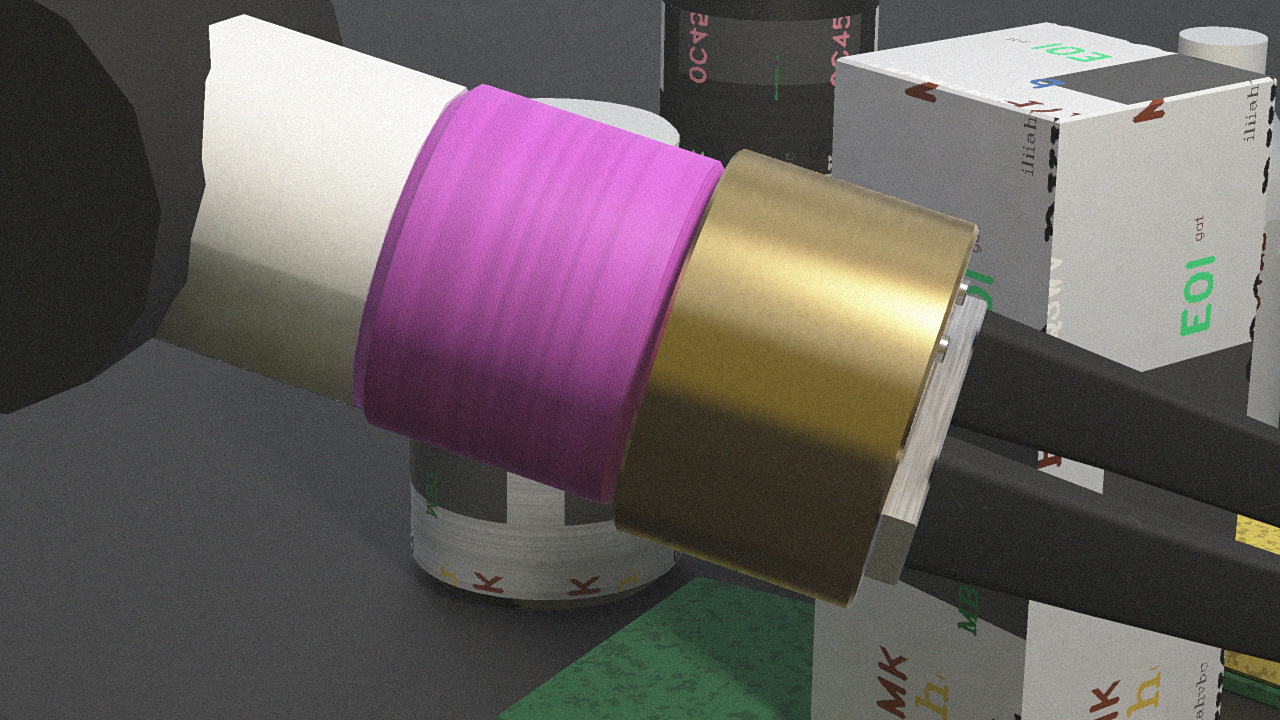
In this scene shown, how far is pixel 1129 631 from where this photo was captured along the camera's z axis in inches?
25.92

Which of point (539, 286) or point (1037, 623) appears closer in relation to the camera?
point (539, 286)

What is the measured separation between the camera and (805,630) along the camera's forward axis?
30.20 inches

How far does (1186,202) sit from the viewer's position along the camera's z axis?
63.0cm

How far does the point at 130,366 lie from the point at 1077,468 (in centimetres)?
52.3

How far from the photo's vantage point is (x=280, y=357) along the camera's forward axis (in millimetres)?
503

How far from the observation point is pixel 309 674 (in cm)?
81.5

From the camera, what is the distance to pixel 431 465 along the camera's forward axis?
0.856 meters

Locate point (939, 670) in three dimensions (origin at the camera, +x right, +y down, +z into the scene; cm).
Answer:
(7.0, 7.3, 66.2)

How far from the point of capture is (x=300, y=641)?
83.6 cm

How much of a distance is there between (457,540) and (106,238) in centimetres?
38.5

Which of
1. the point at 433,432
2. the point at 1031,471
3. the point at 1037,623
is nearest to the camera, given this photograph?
the point at 1031,471

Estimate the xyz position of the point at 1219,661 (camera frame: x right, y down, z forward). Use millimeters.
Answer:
(140, 73, 684)

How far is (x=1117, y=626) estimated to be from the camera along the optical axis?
0.655 meters

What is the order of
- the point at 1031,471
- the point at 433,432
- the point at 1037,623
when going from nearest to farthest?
the point at 1031,471 < the point at 433,432 < the point at 1037,623

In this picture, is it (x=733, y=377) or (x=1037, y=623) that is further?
(x=1037, y=623)

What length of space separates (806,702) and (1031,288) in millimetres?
158

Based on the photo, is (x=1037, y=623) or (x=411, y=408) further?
(x=1037, y=623)

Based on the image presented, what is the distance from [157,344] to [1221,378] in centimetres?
54.1

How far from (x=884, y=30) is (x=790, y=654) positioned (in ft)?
3.066

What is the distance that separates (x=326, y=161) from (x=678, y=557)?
1.343ft

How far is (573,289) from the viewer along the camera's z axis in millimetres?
482

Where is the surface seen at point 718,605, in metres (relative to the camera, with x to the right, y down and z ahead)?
(0.022, 0.068, 0.782)
